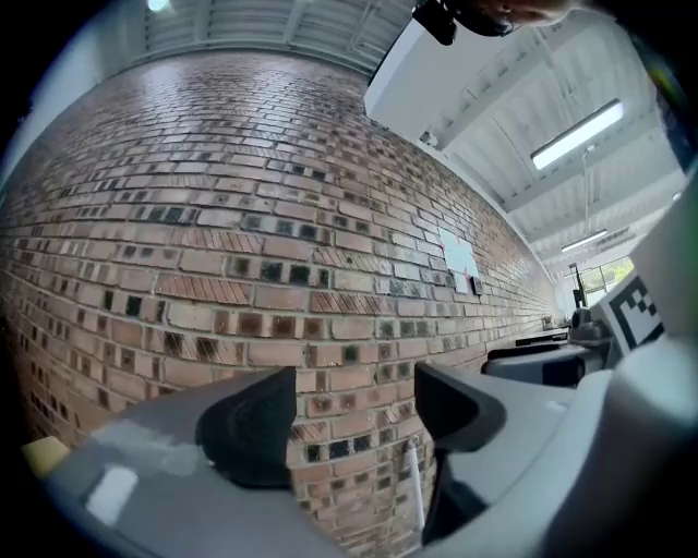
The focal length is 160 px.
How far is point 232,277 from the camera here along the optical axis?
31.3 centimetres

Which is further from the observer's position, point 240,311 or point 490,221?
point 490,221

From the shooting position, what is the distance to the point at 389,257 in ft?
1.682

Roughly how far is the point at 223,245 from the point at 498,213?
2418 mm

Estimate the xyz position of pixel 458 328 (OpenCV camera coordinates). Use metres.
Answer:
(0.405, 0.176, 0.565)

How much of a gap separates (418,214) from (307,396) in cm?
75.0

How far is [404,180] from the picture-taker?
2.291 ft

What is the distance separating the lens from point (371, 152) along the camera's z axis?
2.197 ft

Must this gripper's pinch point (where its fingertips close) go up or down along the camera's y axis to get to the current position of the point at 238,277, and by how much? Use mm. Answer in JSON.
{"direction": "up", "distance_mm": 67}

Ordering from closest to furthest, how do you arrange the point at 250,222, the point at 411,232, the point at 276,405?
the point at 276,405 → the point at 250,222 → the point at 411,232

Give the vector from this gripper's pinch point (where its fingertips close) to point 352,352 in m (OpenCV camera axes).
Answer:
(-0.011, 0.114, 0.268)

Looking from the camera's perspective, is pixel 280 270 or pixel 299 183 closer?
pixel 280 270

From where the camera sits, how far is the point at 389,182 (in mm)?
642

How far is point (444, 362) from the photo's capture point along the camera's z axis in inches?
19.30

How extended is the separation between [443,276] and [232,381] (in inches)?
27.07

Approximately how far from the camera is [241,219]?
0.353 meters

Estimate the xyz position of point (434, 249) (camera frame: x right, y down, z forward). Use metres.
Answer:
(0.331, -0.142, 0.630)

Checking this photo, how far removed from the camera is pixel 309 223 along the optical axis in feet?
1.409

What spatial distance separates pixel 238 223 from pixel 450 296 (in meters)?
0.741

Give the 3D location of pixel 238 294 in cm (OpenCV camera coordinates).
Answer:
(-24.8, 2.5, 31.0)

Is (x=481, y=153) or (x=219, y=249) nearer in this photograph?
(x=219, y=249)

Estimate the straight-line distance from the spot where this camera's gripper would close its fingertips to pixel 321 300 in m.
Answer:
0.288

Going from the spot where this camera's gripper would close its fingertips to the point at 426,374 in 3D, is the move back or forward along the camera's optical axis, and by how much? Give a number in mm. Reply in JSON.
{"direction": "back", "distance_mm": 37}

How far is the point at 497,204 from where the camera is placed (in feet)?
5.284

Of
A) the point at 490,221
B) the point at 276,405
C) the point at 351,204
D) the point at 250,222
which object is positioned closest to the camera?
the point at 276,405

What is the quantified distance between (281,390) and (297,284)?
1.055ft

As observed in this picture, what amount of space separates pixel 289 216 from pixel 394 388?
0.545m
